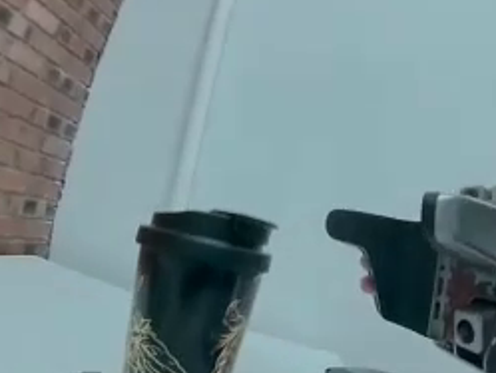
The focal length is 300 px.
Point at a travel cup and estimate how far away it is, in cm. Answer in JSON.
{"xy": [186, 366], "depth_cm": 15.9}
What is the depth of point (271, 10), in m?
0.672
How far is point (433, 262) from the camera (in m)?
0.201
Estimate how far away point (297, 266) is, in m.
0.610
